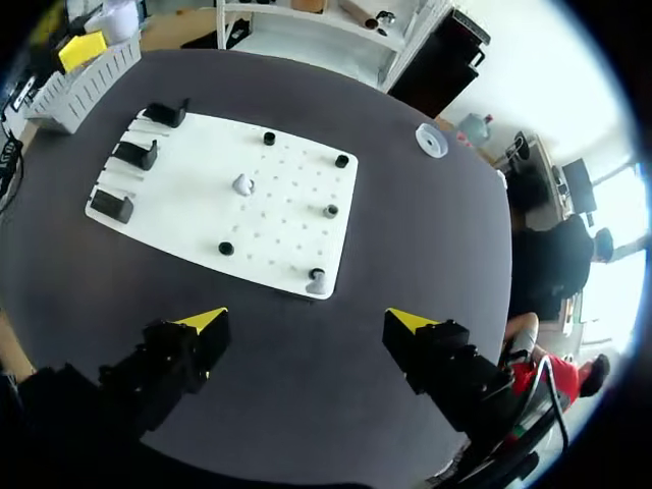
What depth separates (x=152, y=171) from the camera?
17.4cm

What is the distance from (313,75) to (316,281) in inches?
11.88

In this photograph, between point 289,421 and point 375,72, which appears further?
point 375,72

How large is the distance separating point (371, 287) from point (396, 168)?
15.5 cm

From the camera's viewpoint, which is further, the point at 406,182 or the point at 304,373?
the point at 406,182

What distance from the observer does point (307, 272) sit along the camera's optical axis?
0.625 ft

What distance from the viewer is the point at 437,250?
240 millimetres

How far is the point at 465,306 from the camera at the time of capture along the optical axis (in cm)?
23.6

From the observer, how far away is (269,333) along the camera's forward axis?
17.5 centimetres

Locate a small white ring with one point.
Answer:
[432,140]

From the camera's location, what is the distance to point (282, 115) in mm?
232

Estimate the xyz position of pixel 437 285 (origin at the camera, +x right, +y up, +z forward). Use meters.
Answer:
(0.153, -0.059, 0.229)

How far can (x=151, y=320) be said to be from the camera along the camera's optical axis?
0.148 metres

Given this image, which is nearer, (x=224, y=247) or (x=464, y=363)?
(x=464, y=363)

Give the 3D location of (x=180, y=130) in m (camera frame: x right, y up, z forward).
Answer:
(-0.152, 0.123, 0.191)

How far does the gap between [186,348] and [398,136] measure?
1.080 ft

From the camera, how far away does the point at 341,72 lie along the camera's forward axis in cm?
113.4

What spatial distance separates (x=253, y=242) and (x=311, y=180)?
0.277 ft
